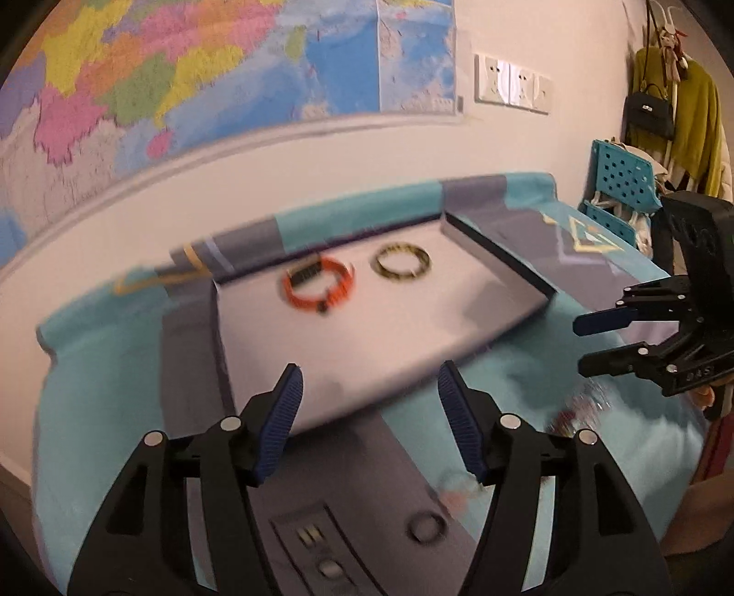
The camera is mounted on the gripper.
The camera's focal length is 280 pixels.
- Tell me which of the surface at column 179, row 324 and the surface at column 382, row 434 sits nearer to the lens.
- Between the surface at column 179, row 324 and the surface at column 382, row 434, the lens is nearest to the surface at column 382, row 434.
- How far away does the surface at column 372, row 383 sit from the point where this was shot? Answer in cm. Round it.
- Seen from the camera, the surface at column 372, row 383 lies at a depth of 20 centimeters.
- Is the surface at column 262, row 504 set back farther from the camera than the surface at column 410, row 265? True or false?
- False
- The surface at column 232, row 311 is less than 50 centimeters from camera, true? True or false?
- True
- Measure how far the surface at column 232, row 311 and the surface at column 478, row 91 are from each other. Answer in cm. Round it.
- The distance separating the surface at column 232, row 311 and the surface at column 478, row 91 is roughly 48 centimeters.
